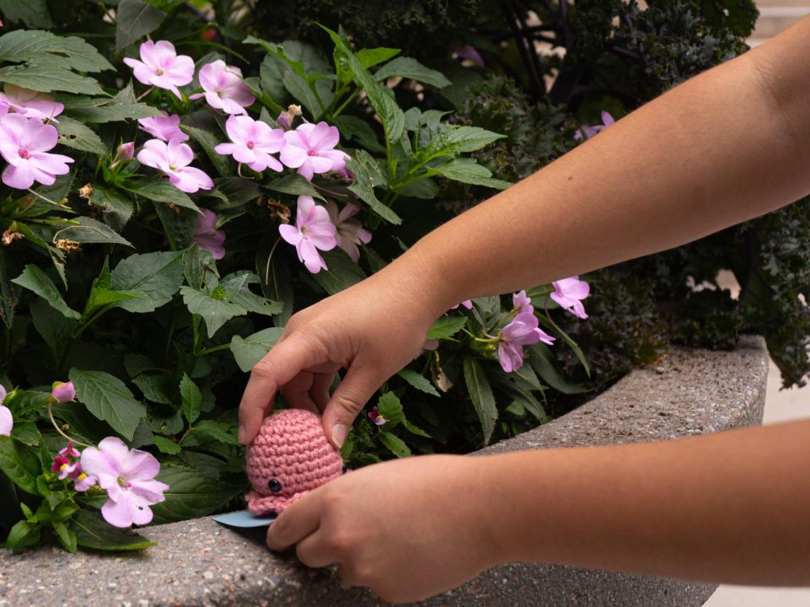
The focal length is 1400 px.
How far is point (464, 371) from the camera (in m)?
0.969
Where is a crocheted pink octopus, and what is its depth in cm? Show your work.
Location: (288, 460)
Opposite edges: (253, 512), (319, 416)
Apparent span = sqrt((319 - 253)^2 + (512 - 416)^2) = 116 px
True span ≈ 6.7 cm
Depth = focal length * true span / apparent span = 1400 * 6.7 / 116 = 80.9 cm
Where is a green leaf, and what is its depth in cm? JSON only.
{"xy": [52, 55], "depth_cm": 92.3}
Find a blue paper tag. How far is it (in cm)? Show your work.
Location: (244, 520)
Opposite edges: (213, 518), (275, 518)
Apparent span = 275 - 213 = 62 px
True span ≈ 3.5 cm
Depth = focal length * true span / apparent span = 1400 * 3.5 / 62 = 79.0 cm
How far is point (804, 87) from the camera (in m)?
0.810
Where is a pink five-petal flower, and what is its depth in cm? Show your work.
Location: (124, 481)
Opposite edges: (101, 441), (147, 521)
Apparent span = sqrt((147 - 101)^2 + (521 - 441)^2) = 92 px
True span ≈ 5.2 cm
Depth = focal length * true span / apparent span = 1400 * 5.2 / 92 = 79.1 cm
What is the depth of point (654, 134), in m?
0.829
